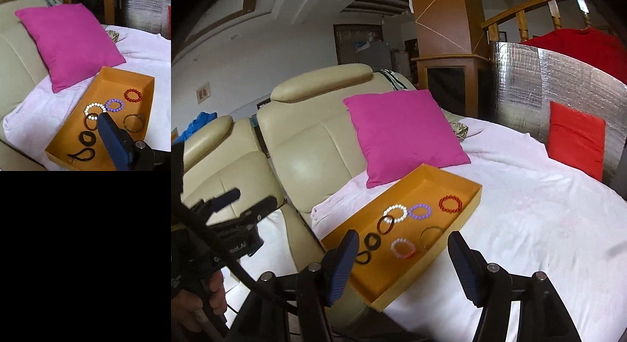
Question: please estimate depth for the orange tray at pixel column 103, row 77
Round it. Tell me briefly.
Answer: Estimated at 58 centimeters.

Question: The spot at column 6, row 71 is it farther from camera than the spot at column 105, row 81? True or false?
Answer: False.

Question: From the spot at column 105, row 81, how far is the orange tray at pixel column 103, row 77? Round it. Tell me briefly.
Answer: They're about 2 centimeters apart.

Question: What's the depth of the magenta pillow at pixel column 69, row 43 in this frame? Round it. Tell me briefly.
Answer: That's 55 centimeters.

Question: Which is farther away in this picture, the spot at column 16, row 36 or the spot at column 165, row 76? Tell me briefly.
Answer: The spot at column 165, row 76.

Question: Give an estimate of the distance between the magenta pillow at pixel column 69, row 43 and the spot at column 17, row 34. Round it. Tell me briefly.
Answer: Just about 21 centimeters.

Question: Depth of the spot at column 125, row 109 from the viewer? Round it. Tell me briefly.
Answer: Approximately 46 centimeters.

